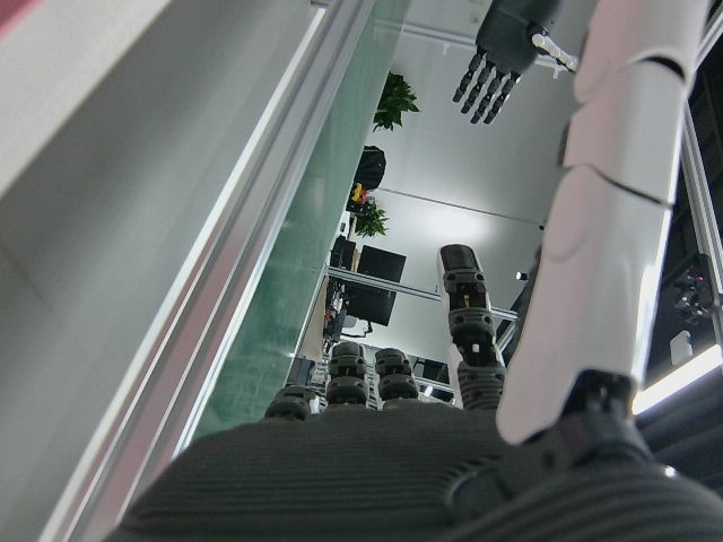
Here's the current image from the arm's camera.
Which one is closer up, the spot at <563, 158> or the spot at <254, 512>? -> spot at <254, 512>
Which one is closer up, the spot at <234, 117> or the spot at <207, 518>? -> spot at <207, 518>
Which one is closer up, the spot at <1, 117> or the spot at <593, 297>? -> spot at <593, 297>
